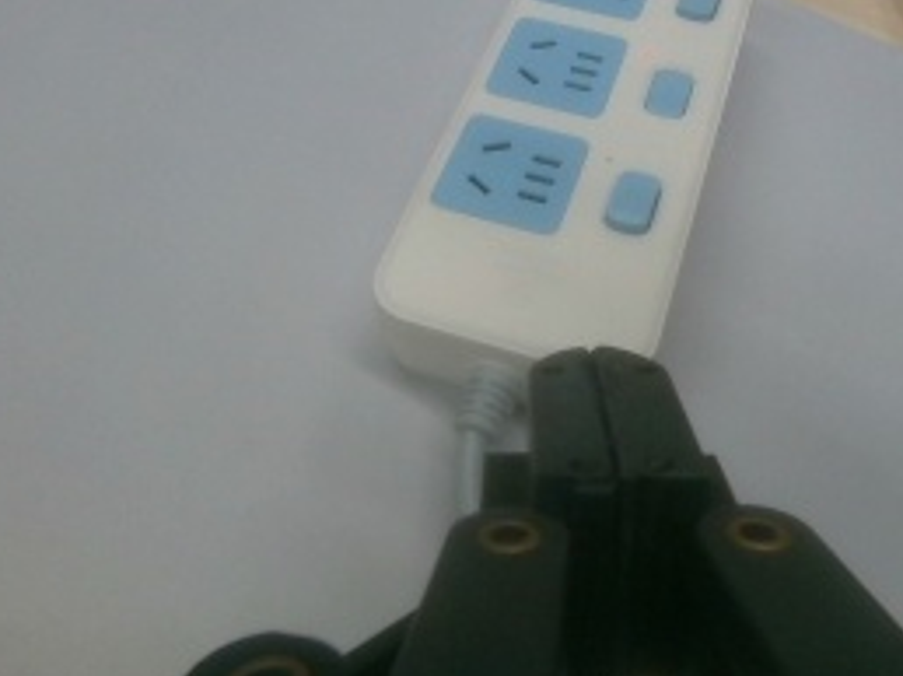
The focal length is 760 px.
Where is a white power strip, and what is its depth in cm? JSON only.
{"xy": [526, 271], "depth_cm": 18.6}
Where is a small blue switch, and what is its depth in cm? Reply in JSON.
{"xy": [635, 190], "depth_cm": 19.6}
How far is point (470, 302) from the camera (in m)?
0.182
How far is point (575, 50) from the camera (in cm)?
22.1
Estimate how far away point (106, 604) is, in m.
0.175
